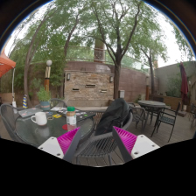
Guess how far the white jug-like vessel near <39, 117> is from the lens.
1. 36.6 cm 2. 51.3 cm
1
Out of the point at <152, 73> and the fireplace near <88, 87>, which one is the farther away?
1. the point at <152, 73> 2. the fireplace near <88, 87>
1
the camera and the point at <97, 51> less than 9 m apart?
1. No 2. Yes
2
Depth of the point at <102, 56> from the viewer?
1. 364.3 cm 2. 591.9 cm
1
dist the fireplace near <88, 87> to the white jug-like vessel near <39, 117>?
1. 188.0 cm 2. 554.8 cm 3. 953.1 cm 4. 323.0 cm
4
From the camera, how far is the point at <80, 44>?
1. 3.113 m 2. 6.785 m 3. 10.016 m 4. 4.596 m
1
